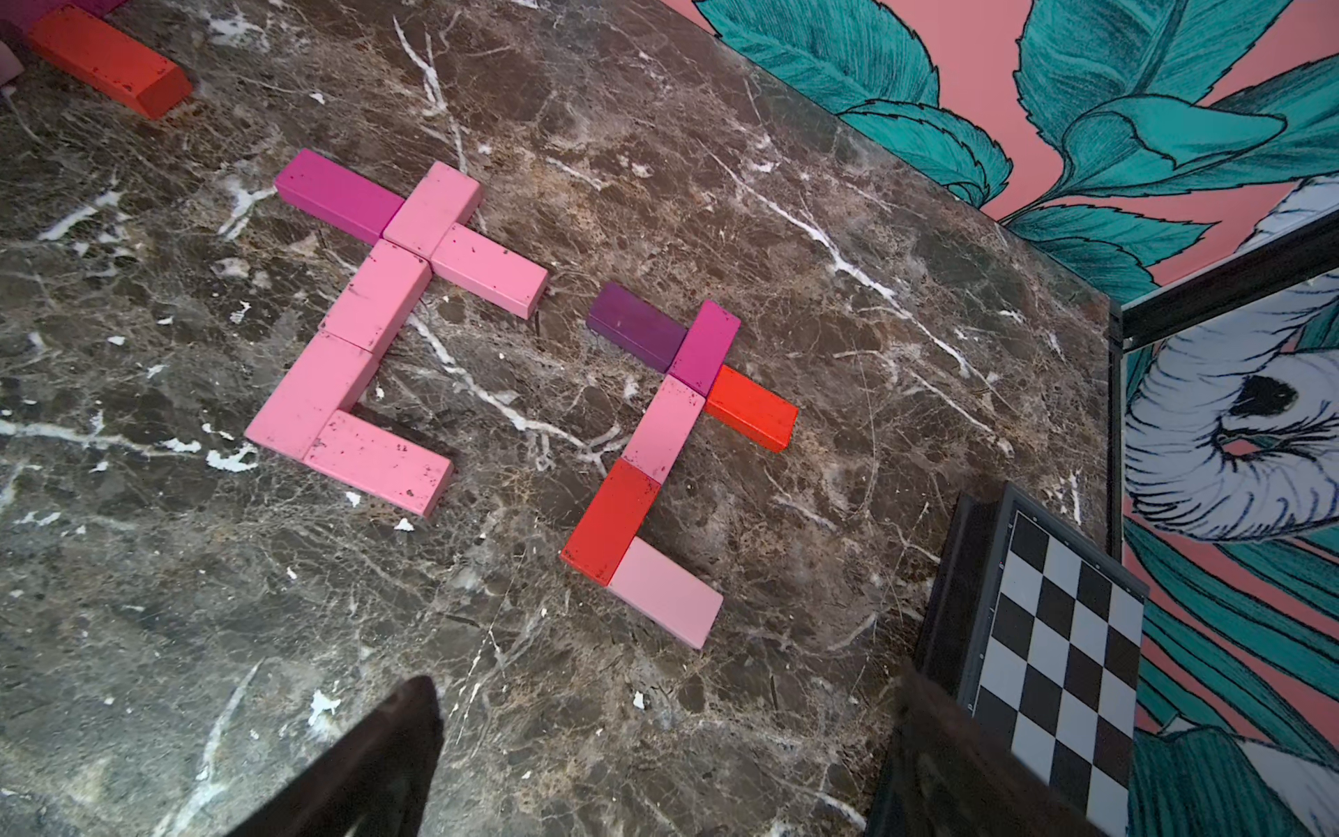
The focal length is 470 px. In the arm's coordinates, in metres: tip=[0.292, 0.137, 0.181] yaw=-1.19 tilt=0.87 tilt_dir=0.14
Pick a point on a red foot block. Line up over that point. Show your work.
Red foot block: pixel (607, 530)
Going straight down, the gripper lands at: (580, 653)
Error right in the image ≈ 0.008 m
Error up in the image ≈ 0.058 m
Image right, in the arm's axes = (cos(yaw), sin(yaw)) = (cos(-1.19), sin(-1.19)) = (0.372, -0.928)
Image up, in the arm's axes = (-sin(yaw), cos(yaw)) = (0.928, 0.372)
Move = error right × image right + error up × image up = 0.008 × (0.372, -0.928) + 0.058 × (0.928, 0.372) = (0.057, 0.014) m
Goal = tip + move = (0.292, 0.137) + (0.057, 0.014) = (0.349, 0.151) m
Distance to move = √(0.057² + 0.014²) = 0.059 m
Lined up to begin with (within 0.02 m)? 0.059 ≥ 0.02, so no
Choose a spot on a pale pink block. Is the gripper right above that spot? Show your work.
Pale pink block: pixel (648, 582)
Going straight down, the gripper lands at: (580, 653)
Error right in the image ≈ 0.033 m
Error up in the image ≈ 0.033 m
Image right, in the arm's axes = (cos(yaw), sin(yaw)) = (cos(-1.19), sin(-1.19)) = (0.372, -0.928)
Image up, in the arm's axes = (-sin(yaw), cos(yaw)) = (0.928, 0.372)
Move = error right × image right + error up × image up = 0.033 × (0.372, -0.928) + 0.033 × (0.928, 0.372) = (0.043, -0.018) m
Goal = tip + move = (0.292, 0.137) + (0.043, -0.018) = (0.335, 0.119) m
Distance to move = √(0.043² + (-0.018)²) = 0.047 m
Lined up (within 0.02 m)? 0.047 ≥ 0.02, so no
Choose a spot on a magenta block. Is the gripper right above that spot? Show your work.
Magenta block: pixel (332, 193)
Going straight down, the gripper lands at: (580, 653)
Error right in the image ≈ -0.159 m
Error up in the image ≈ 0.226 m
Image right, in the arm's axes = (cos(yaw), sin(yaw)) = (cos(-1.19), sin(-1.19)) = (0.372, -0.928)
Image up, in the arm's axes = (-sin(yaw), cos(yaw)) = (0.928, 0.372)
Move = error right × image right + error up × image up = -0.159 × (0.372, -0.928) + 0.226 × (0.928, 0.372) = (0.151, 0.232) m
Goal = tip + move = (0.292, 0.137) + (0.151, 0.232) = (0.443, 0.369) m
Distance to move = √(0.151² + 0.232²) = 0.277 m
Lined up (within 0.02 m)? 0.277 ≥ 0.02, so no
